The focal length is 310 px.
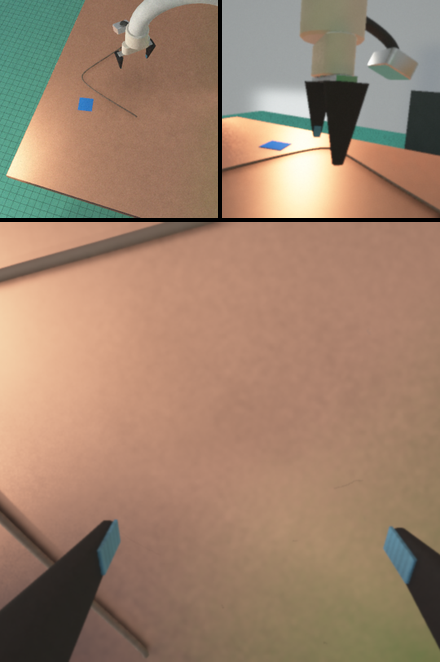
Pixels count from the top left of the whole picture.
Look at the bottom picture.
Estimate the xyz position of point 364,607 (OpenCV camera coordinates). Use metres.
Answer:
(0.106, 0.121, 0.226)

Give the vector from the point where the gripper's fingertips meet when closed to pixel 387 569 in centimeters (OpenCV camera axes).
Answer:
(10.2, 5.2, 9.4)

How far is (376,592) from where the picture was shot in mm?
220

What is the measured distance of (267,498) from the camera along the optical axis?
189 millimetres

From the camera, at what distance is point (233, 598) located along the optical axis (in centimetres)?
22.4

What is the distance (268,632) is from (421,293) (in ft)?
0.794

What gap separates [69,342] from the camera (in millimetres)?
153

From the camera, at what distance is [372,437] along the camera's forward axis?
17.2cm

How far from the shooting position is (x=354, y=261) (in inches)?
5.42

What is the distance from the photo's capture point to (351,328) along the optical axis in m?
0.149

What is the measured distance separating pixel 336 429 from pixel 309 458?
0.87 inches

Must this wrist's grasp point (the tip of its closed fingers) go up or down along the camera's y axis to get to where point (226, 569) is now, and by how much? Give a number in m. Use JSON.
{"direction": "down", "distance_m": 0.052}

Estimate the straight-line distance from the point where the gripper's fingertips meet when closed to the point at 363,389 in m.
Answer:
0.098

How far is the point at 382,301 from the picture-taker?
0.144 meters

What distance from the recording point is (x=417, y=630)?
0.236m

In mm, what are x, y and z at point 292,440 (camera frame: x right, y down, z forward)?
(41, -1, 173)

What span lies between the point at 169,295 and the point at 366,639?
27.7 centimetres

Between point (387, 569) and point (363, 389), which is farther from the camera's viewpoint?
point (387, 569)

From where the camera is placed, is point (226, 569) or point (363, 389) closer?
point (363, 389)

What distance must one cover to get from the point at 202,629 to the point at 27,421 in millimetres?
191

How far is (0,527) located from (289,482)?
18.3cm

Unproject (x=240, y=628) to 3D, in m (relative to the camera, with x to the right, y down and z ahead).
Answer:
(0.015, 0.141, 0.237)

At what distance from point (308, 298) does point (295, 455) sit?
81 millimetres
